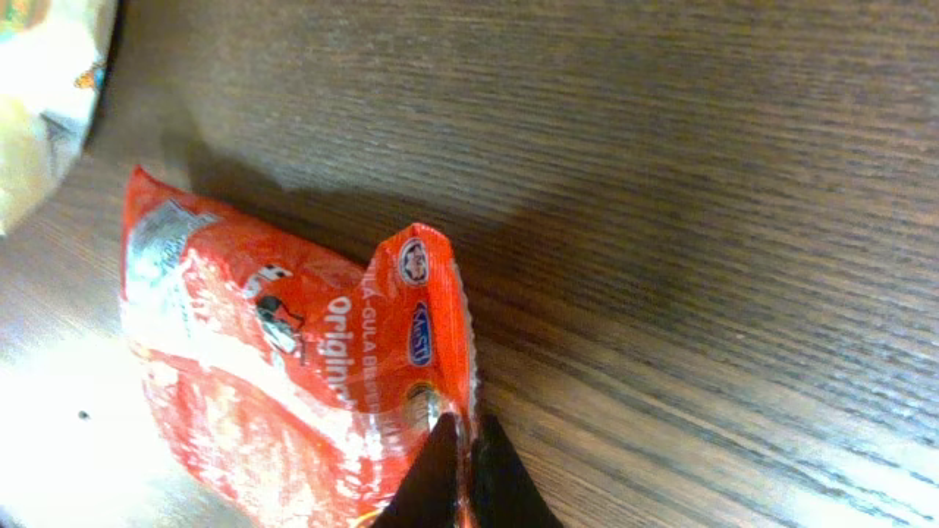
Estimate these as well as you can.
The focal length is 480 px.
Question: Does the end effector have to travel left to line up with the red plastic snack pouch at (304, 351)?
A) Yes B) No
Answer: A) Yes

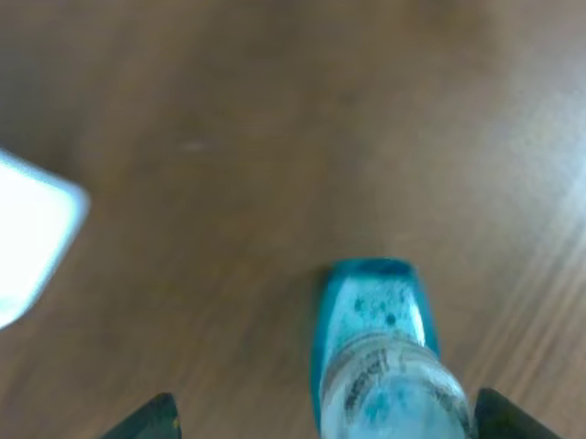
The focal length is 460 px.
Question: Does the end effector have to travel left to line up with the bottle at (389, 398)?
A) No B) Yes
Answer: A) No

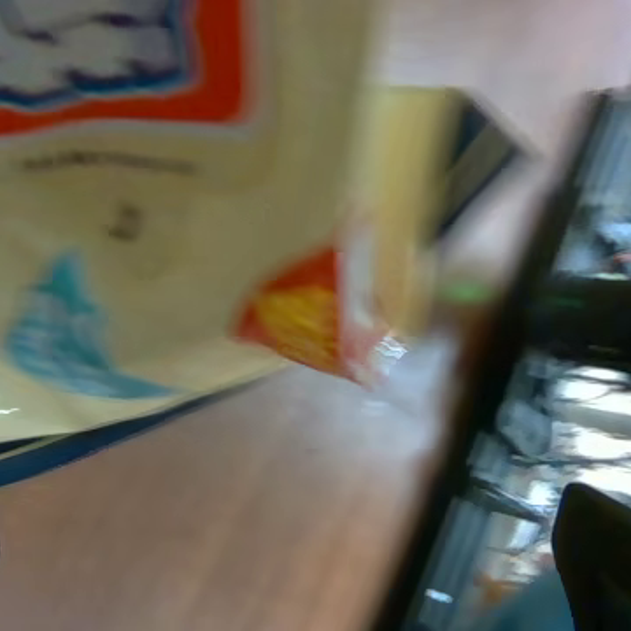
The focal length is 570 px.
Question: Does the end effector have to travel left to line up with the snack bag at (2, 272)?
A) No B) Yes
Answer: B) Yes

